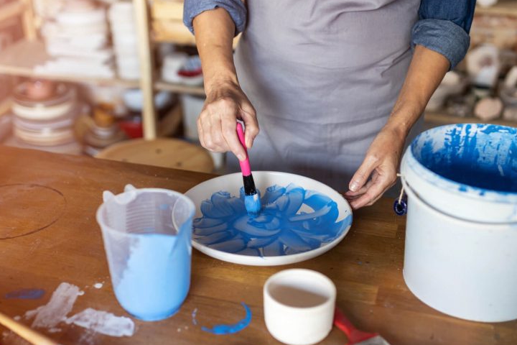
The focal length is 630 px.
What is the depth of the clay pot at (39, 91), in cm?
301.6
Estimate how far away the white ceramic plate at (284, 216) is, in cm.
121.2
